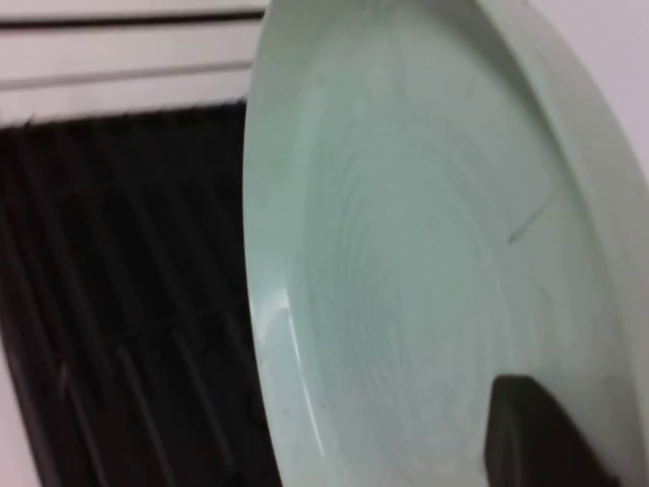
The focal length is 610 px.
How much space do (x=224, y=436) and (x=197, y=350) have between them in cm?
6.4

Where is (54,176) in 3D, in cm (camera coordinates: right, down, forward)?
(-20.7, -6.2, 48.0)

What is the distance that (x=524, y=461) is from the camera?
8.5 cm

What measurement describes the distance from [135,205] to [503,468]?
42.9cm

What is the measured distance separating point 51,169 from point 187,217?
0.108 meters

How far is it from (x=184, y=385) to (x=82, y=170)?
194mm

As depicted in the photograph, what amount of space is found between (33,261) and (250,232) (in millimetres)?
263

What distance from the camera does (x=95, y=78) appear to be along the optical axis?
0.539 m

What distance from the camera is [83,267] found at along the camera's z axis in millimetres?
448

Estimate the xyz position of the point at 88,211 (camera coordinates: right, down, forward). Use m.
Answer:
(-0.179, -0.035, 0.473)

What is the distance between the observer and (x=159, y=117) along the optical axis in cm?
54.1

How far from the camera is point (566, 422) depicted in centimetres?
9.6

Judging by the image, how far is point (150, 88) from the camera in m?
0.553

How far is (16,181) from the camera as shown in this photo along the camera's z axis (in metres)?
0.468

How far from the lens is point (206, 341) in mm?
445

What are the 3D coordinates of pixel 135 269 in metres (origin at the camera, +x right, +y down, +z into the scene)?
(-0.139, 0.009, 0.459)

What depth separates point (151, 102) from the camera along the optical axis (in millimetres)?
546

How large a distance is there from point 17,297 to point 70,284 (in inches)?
1.35
